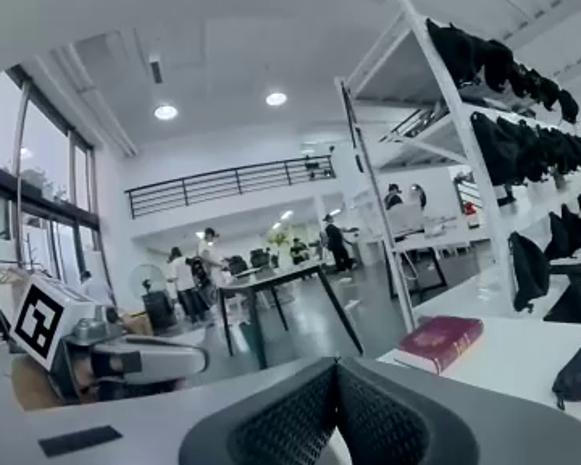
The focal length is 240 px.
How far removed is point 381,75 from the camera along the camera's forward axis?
100.7cm

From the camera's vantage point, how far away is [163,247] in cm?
650.0

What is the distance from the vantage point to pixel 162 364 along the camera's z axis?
0.187 metres

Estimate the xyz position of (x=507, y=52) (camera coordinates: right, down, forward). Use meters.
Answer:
(0.844, -0.768, 0.613)

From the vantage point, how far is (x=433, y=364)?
44.6cm

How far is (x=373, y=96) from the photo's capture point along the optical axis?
1.194 meters

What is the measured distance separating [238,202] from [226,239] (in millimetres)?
993

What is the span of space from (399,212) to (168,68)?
466.6 cm

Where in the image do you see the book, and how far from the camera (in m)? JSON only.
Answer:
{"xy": [439, 341], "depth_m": 0.511}

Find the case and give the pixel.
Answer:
[580, 372]

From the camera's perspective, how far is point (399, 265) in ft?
3.663

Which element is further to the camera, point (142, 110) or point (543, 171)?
point (142, 110)

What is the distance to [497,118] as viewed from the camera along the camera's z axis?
0.646m

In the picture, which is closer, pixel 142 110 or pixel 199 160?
pixel 142 110

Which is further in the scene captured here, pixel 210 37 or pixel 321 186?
pixel 321 186

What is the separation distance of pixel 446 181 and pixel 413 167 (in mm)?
3149

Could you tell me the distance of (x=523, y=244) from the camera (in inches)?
21.36

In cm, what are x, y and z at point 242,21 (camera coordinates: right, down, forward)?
(-89.9, -327.2, 320.7)

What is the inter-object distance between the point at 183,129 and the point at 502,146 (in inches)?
272.12
